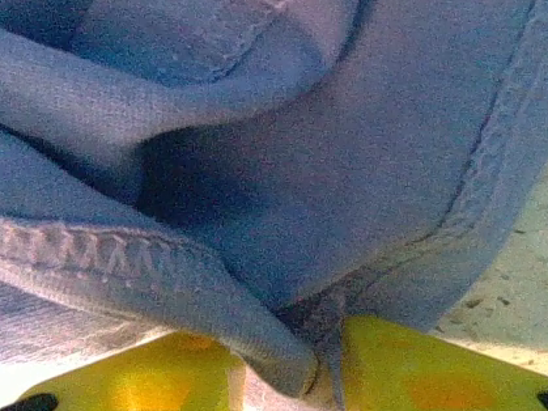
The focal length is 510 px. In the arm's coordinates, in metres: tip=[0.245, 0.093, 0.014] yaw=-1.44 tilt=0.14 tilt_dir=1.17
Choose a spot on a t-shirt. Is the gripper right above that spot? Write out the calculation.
T-shirt: pixel (256, 28)
Spot straight below the gripper: (292, 339)
Error right in the image ≈ -0.005 m
Error up in the image ≈ 0.055 m
Image right, in the arm's axes = (cos(yaw), sin(yaw)) = (cos(-1.44), sin(-1.44)) = (0.130, -0.991)
Image up, in the arm's axes = (-sin(yaw), cos(yaw)) = (0.991, 0.130)
Move = error right × image right + error up × image up = -0.005 × (0.130, -0.991) + 0.055 × (0.991, 0.130) = (0.054, 0.012) m
New position = tip + move = (0.245, 0.093) + (0.054, 0.012) = (0.299, 0.105) m
Distance to move = √(0.054² + 0.012²) = 0.055 m
Lined up (within 0.02 m)? 0.055 ≥ 0.02, so no
